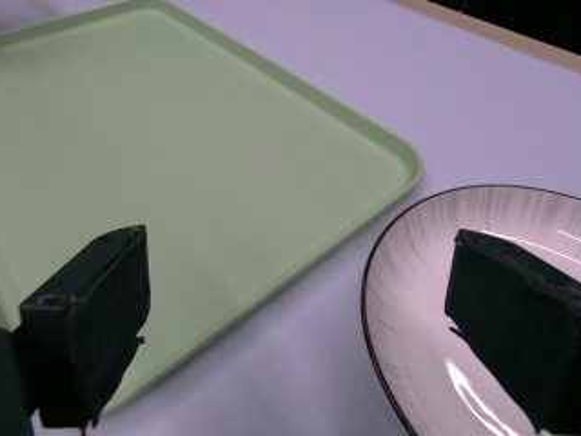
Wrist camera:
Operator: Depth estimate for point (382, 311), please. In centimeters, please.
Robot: It's roughly 19.1 centimeters from the lens.
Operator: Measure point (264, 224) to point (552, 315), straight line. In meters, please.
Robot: It comes to 0.179 meters.
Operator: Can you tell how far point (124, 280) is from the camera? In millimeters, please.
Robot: The camera is 78 millimeters from point (124, 280).
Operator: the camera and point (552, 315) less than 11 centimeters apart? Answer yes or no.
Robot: yes
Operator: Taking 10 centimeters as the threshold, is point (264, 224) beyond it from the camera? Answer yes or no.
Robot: yes
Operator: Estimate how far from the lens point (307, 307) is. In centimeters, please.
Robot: The camera is 20.8 centimeters from point (307, 307).
